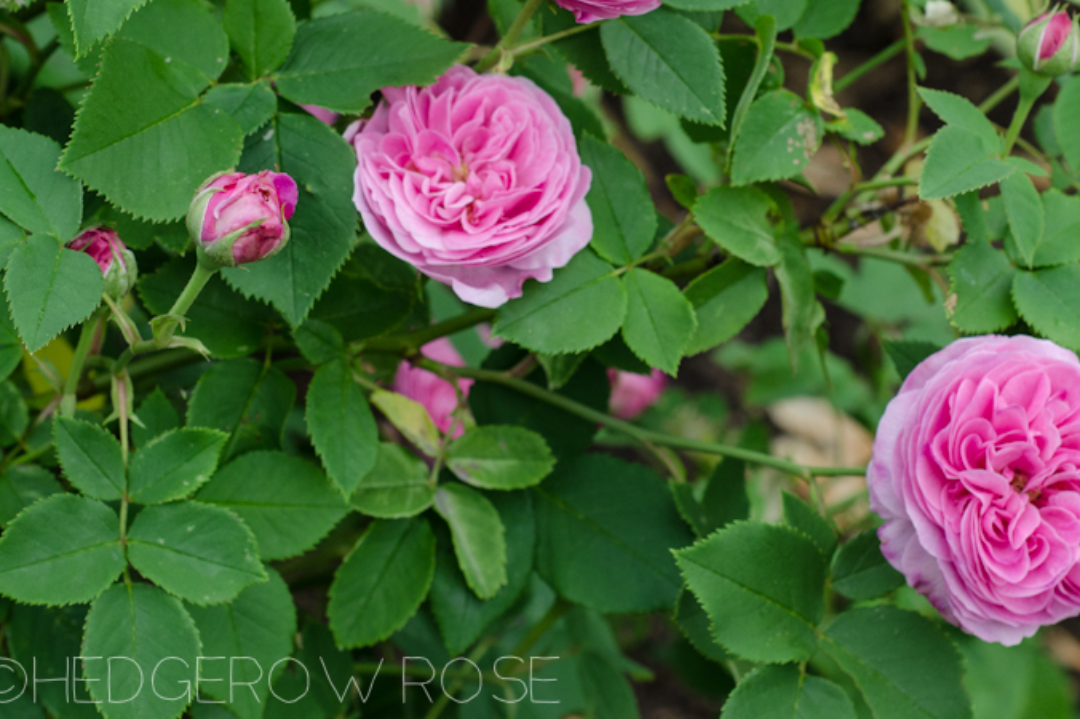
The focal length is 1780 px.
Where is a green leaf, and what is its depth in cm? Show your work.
Location: (310, 216)
Opposite edges: (291, 323), (312, 117)
Size in pixels = sqrt((312 - 291)^2 + (323 - 117)^2) = 207 px
Actual size: about 4.7 cm
Distance = focal length * actual size / size in pixels = 1780 * 4.7 / 207 = 40.4 cm
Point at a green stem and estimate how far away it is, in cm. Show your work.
Location: (649, 433)
Opposite edges: (444, 369), (863, 475)
Size in pixels = sqrt((863 - 444)^2 + (475 - 369)^2) = 432 px
Actual size: about 11.5 cm
Distance = focal length * actual size / size in pixels = 1780 * 11.5 / 432 = 47.4 cm
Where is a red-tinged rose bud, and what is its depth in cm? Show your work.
Location: (242, 216)
Opposite edges: (194, 240), (296, 189)
Size in pixels = sqrt((296 - 194)^2 + (240 - 189)^2) = 114 px
Actual size: about 2.4 cm
Distance = focal length * actual size / size in pixels = 1780 * 2.4 / 114 = 37.5 cm
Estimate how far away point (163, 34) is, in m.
0.410
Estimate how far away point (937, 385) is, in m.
0.408
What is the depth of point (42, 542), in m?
0.392
